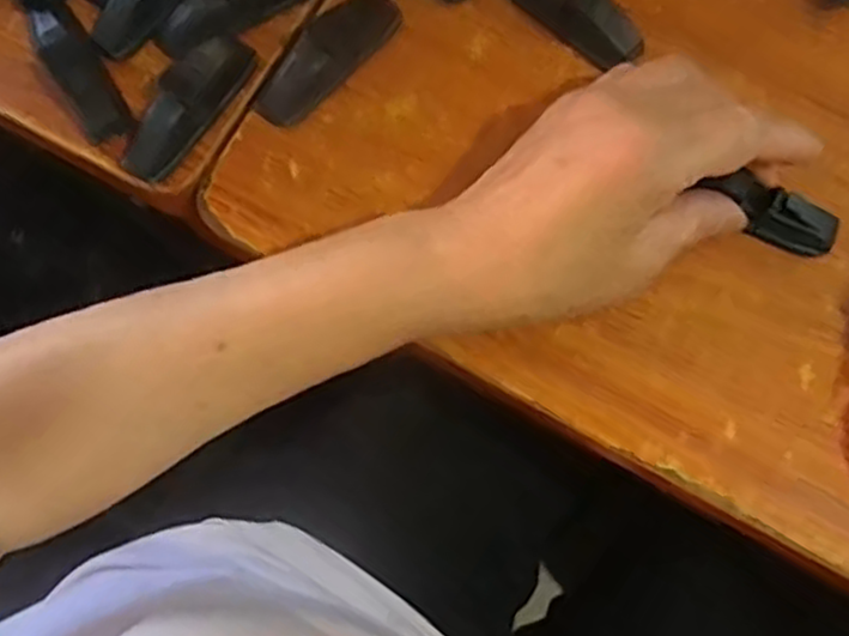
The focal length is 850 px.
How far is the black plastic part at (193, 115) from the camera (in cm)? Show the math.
Edges: (237, 39), (130, 174)
Actual span ≈ 7.3 cm
Span in pixels = √((237 - 130)² + (174 - 39)²) = 172 px
Depth = focal length · actual span / span in pixels = 850 · 7.3 / 172 = 36.1 cm
